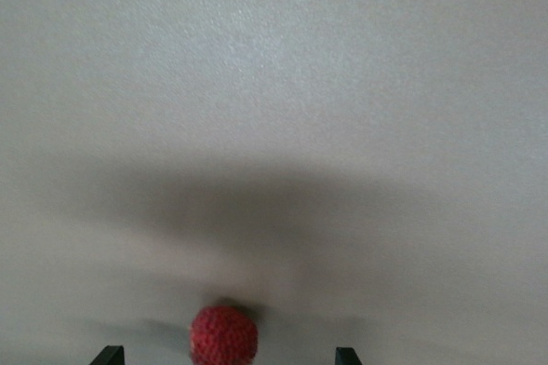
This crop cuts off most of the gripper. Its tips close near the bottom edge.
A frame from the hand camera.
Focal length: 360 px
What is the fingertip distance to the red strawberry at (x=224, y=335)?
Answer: 0.015m
